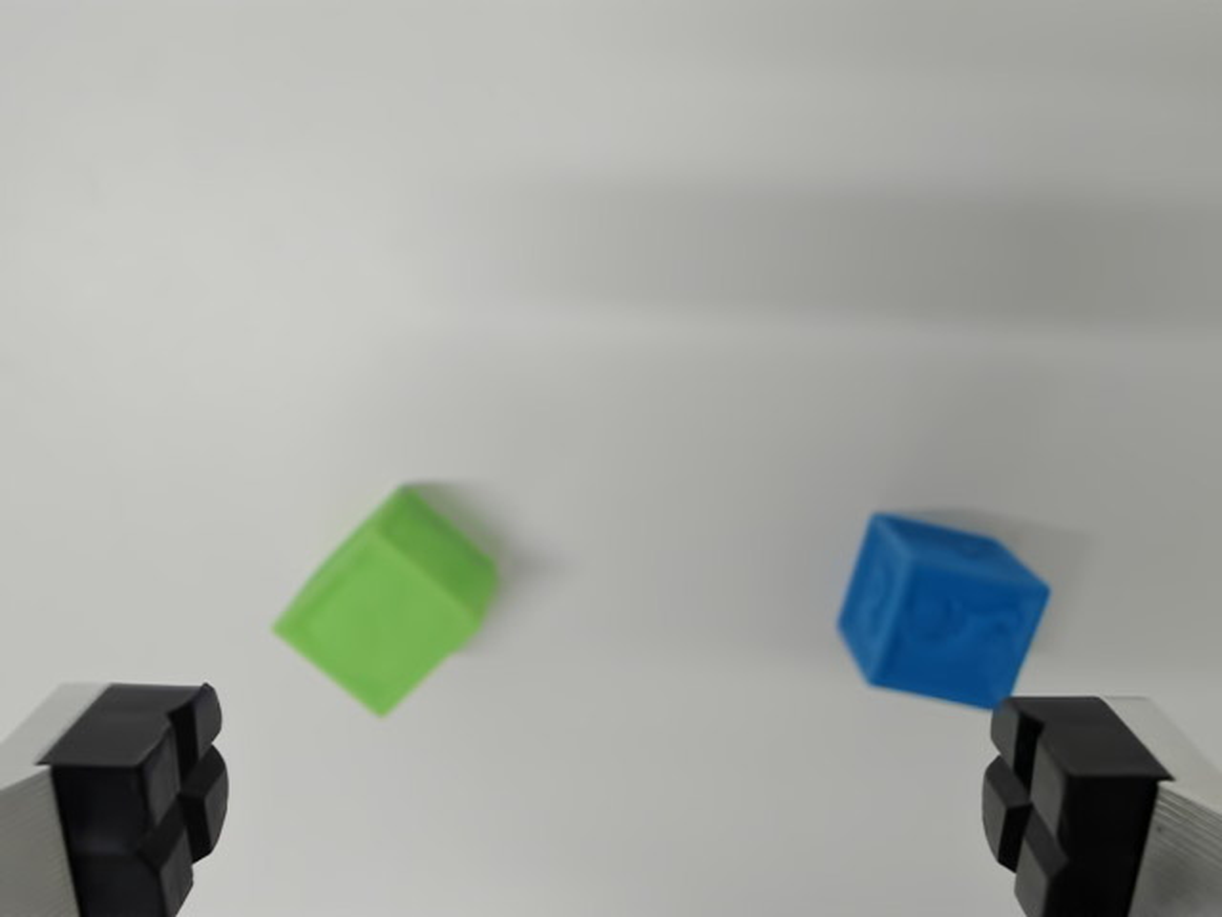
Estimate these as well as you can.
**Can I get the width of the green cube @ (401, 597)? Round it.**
7 centimeters

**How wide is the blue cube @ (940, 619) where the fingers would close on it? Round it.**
7 centimeters

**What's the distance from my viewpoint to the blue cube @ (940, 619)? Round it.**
36 centimeters

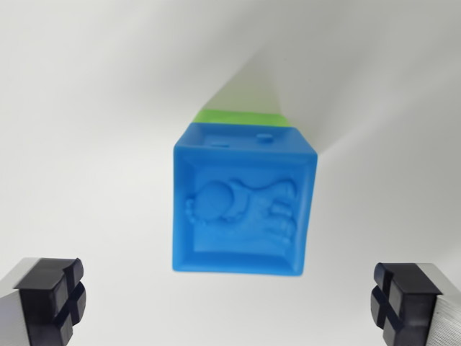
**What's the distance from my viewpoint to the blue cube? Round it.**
14 centimeters

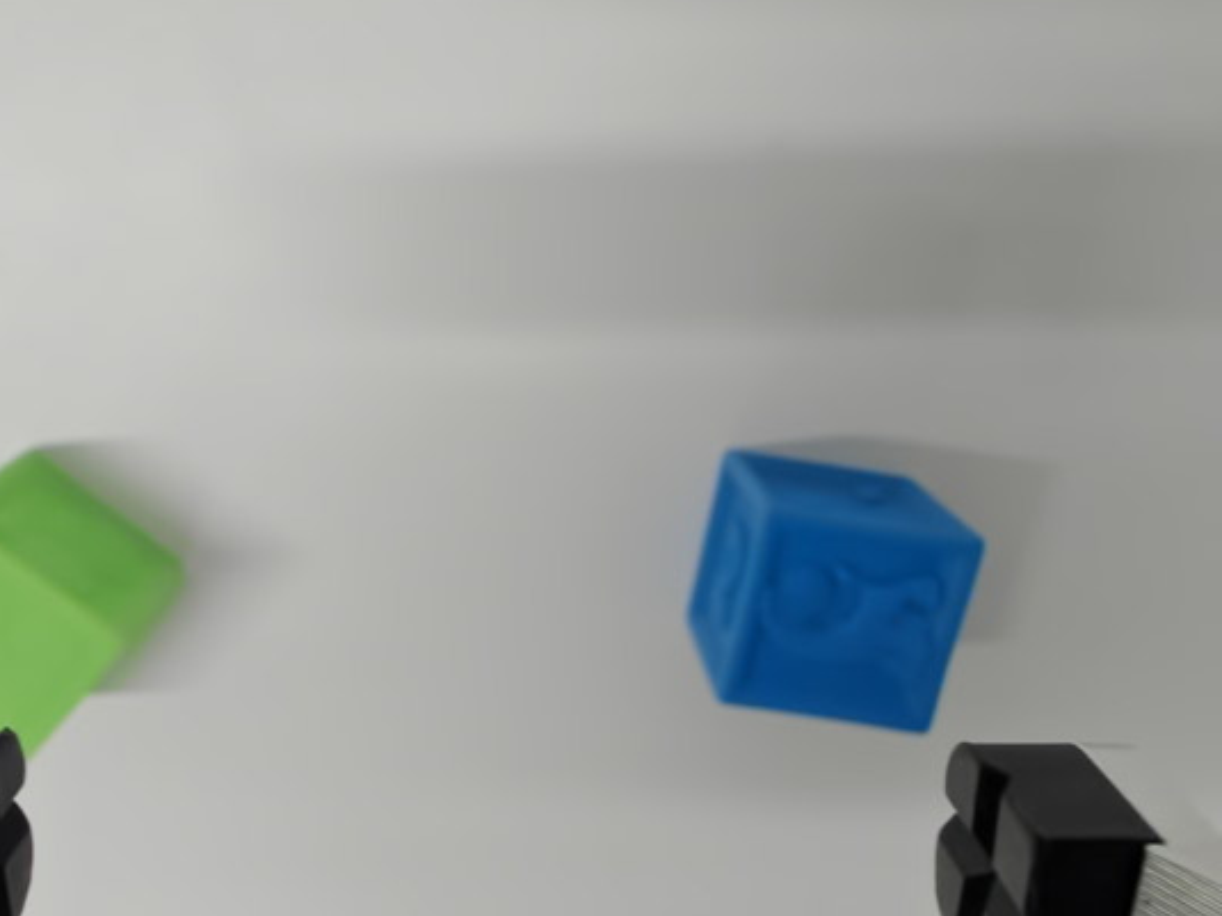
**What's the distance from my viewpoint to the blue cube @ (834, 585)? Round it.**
28 centimeters

